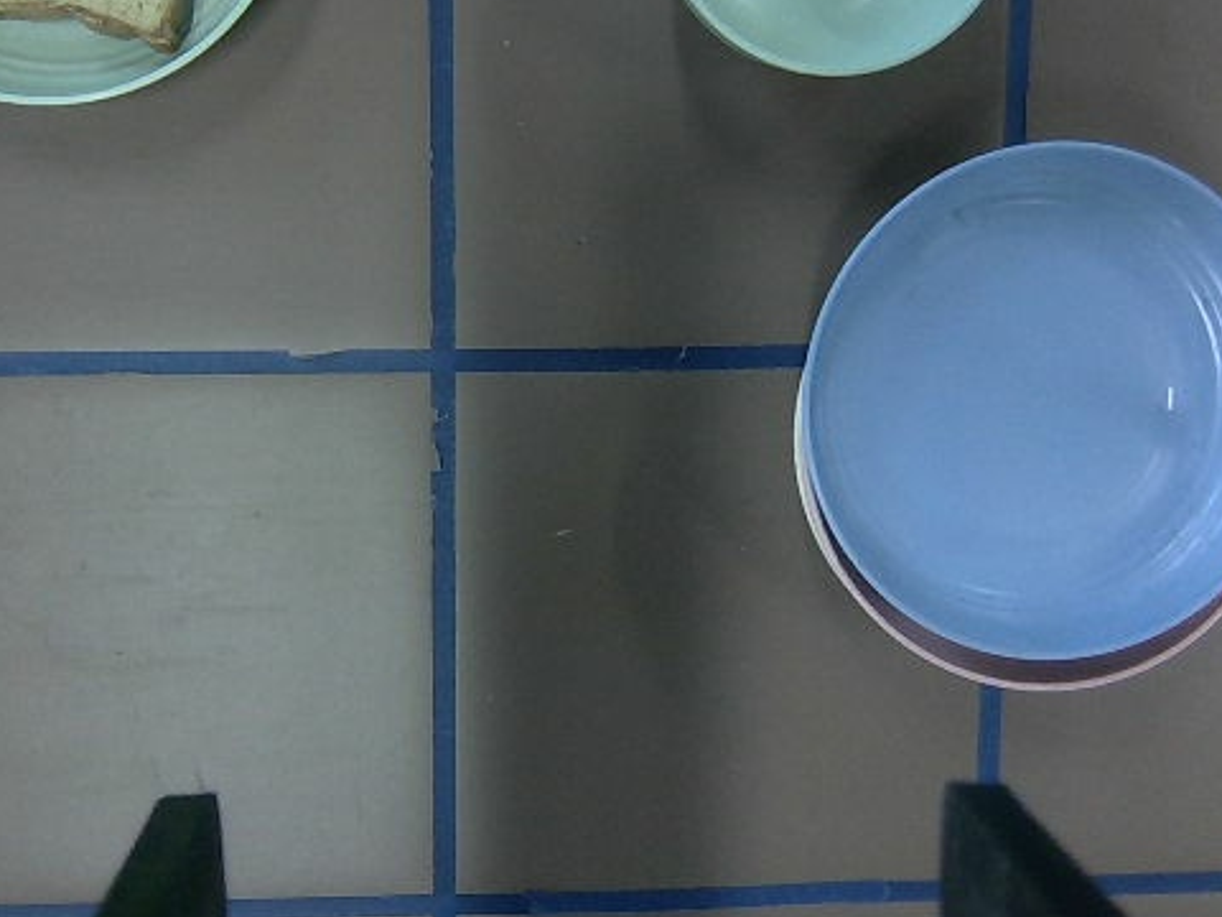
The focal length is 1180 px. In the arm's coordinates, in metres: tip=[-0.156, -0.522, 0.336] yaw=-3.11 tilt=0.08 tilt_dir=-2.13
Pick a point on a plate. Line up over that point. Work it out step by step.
Plate: pixel (1050, 360)
Where the gripper would land: (482, 491)
Offset right in the picture ≈ 0.243 m
Offset up in the picture ≈ 0.049 m
Picture right, in the arm's axes = (cos(yaw), sin(yaw)) = (cos(-3.11), sin(-3.11)) = (-1.000, -0.032)
Picture up, in the arm's axes = (-sin(yaw), cos(yaw)) = (0.032, -1.000)
Move = offset right * picture right + offset up * picture up = 0.243 * (-1.000, -0.032) + 0.049 * (0.032, -1.000) = (-0.241, -0.057) m
Target = tip + move = (-0.156, -0.522) + (-0.241, -0.057) = (-0.397, -0.579) m
Distance to move = sqrt((-0.241)^2 + (-0.057)^2) = 0.248 m
Lined up already (within 0.02 m)? 0.248 >= 0.02, so no
